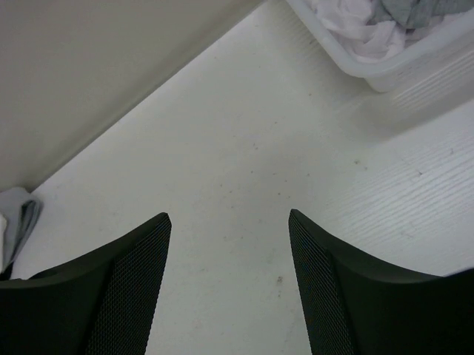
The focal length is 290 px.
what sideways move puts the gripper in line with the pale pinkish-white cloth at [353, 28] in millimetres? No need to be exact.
144 to the right
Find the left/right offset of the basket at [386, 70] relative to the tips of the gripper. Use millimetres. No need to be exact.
145 to the right
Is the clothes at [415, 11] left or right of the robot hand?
right
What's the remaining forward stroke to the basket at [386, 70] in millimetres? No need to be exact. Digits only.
170
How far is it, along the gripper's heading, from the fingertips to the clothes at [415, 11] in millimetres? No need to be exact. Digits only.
261
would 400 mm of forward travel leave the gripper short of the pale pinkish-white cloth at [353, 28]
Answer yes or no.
no
